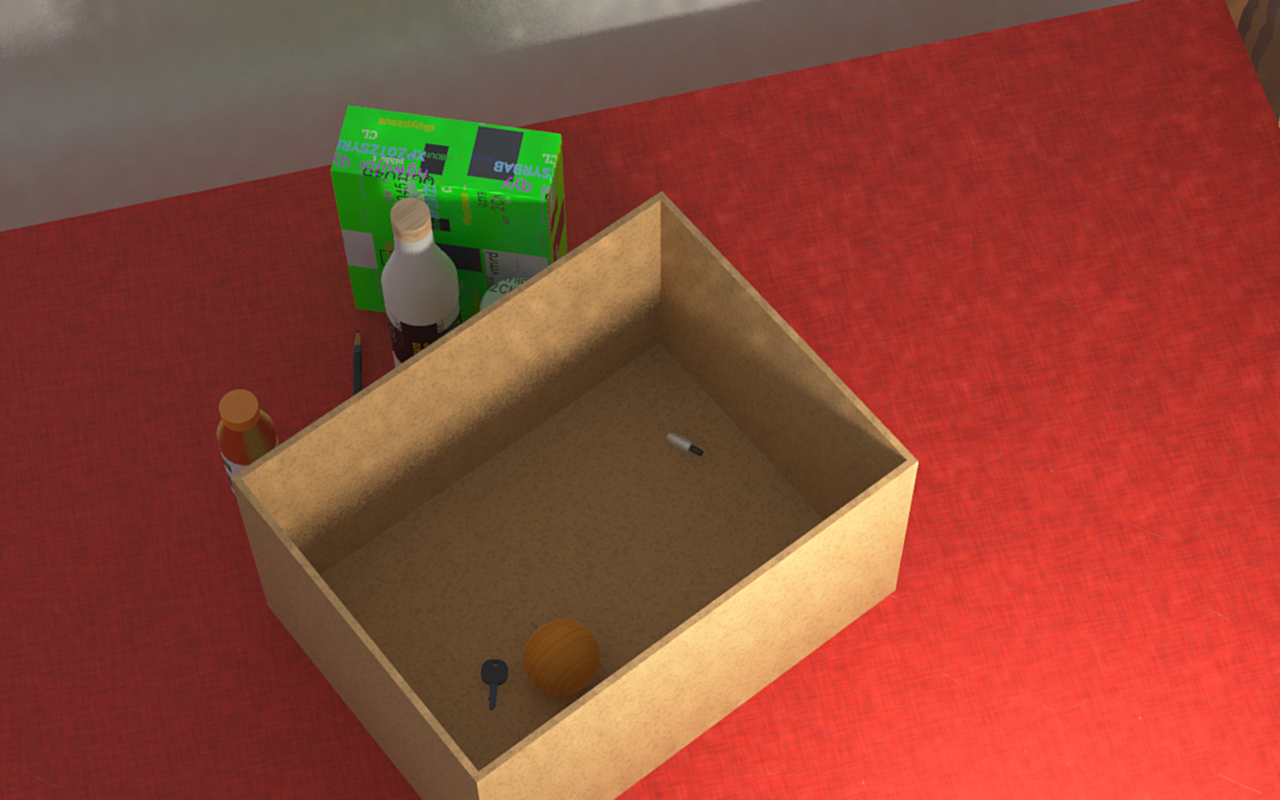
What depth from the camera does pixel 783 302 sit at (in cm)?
231.6

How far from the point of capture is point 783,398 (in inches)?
83.88

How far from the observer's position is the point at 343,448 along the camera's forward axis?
205.9cm

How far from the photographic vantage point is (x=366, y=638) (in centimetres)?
192.7

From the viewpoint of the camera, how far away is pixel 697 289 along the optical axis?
2.15 m

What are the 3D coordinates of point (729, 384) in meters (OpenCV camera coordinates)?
(0.072, -0.013, 2.213)

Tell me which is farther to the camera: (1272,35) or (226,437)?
(1272,35)

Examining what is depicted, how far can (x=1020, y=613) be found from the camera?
2.17 meters

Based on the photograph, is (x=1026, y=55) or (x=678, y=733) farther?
(x=1026, y=55)

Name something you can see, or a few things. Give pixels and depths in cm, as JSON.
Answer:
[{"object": "plug", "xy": [683, 443], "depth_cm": 223.6}, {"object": "box", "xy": [463, 191], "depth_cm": 212.8}]

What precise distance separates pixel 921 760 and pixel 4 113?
0.99m

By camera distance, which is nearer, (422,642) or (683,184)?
(422,642)

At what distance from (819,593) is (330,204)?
1.946 feet

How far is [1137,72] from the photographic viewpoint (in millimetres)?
2431

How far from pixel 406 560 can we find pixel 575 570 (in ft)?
0.45

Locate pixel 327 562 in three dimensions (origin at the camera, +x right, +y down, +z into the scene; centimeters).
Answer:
(-24.9, 12.9, 218.3)

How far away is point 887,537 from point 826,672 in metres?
0.14

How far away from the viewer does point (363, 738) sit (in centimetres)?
212.6
